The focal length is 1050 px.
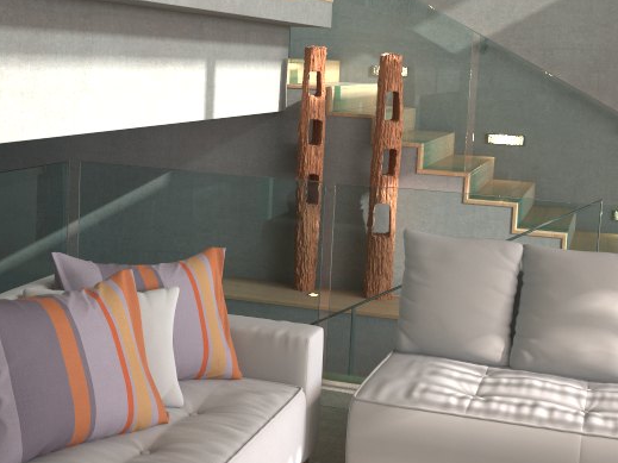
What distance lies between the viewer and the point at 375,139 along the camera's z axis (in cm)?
688

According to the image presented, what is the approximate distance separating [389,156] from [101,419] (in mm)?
4205

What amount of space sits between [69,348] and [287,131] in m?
4.34

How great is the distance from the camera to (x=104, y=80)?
4.64 meters

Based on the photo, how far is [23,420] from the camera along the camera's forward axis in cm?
293

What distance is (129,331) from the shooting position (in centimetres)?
326

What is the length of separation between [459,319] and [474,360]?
18 centimetres

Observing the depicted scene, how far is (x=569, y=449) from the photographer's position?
352 cm

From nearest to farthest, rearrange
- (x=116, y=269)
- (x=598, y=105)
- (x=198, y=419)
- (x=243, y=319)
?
(x=198, y=419), (x=116, y=269), (x=243, y=319), (x=598, y=105)

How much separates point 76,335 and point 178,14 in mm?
2661

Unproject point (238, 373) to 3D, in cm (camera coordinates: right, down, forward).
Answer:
(-25, 51, 381)

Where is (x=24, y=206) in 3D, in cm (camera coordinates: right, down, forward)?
(-138, -12, 505)

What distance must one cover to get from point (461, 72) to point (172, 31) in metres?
2.36

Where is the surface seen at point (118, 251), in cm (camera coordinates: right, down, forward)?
(-99, 10, 545)

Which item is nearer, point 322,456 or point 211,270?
point 211,270

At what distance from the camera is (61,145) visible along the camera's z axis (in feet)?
25.4

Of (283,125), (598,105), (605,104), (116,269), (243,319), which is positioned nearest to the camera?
(116,269)

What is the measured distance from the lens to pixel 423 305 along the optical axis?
14.0 ft

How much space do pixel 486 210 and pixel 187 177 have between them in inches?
58.9

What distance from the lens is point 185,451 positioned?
3120 mm

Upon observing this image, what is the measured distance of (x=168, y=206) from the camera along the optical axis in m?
5.33

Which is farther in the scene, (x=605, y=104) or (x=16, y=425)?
(x=605, y=104)
